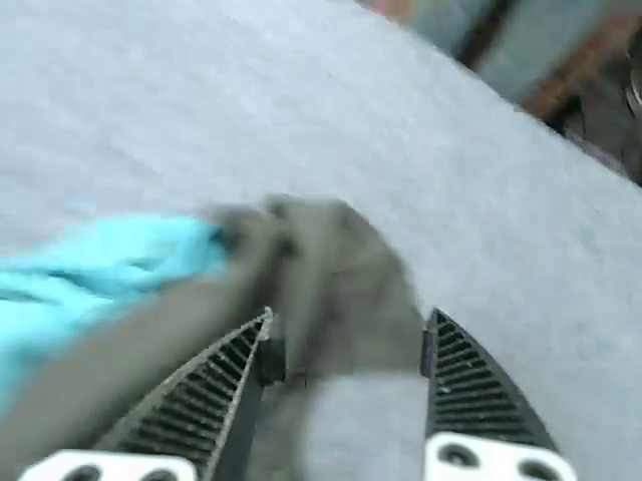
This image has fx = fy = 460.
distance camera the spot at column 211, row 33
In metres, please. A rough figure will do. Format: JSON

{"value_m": 0.33}

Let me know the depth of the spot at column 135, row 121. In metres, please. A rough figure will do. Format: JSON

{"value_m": 0.31}

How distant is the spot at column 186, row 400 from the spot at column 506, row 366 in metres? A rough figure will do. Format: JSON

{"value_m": 0.26}

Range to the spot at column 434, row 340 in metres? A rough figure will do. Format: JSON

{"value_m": 0.11}

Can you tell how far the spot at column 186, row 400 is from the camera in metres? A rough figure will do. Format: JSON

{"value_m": 0.09}

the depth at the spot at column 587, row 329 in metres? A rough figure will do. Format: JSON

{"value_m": 0.31}

